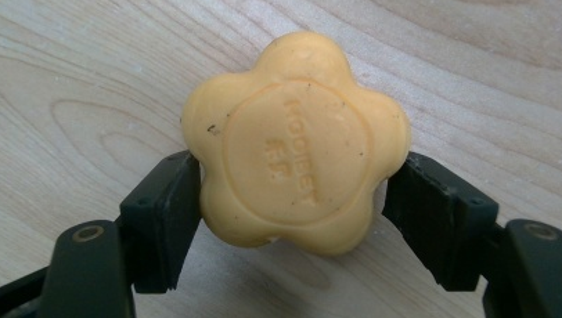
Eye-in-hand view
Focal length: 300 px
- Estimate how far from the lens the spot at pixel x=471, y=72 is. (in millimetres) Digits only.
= 108
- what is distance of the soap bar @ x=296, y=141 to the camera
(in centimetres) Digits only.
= 6.8
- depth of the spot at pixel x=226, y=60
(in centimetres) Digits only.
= 10.8
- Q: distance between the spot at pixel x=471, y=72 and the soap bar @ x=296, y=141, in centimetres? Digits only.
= 8.1
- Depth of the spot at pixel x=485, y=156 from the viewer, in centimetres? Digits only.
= 11.2
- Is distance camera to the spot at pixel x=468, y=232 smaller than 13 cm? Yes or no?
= Yes.
